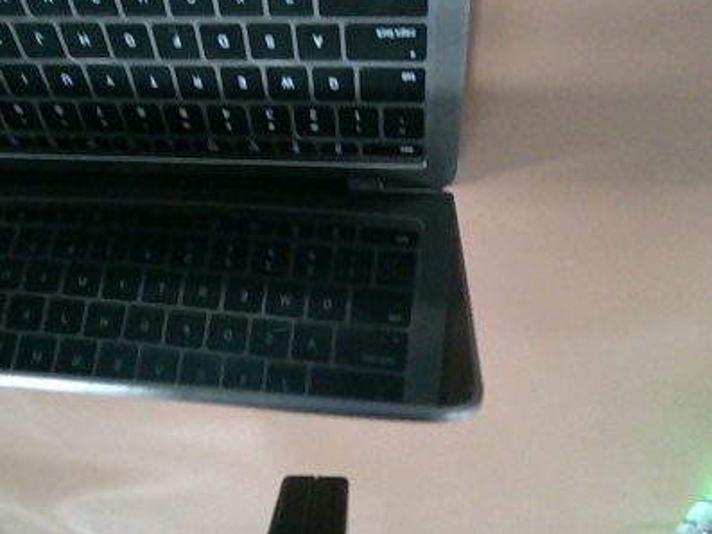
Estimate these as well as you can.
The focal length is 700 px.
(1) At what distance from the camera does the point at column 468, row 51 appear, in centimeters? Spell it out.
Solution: twenty-seven centimetres
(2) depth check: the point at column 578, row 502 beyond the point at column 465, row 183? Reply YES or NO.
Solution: YES
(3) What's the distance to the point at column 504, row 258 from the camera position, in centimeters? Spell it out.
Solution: thirty-six centimetres
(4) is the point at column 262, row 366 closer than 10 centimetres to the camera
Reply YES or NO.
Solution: NO
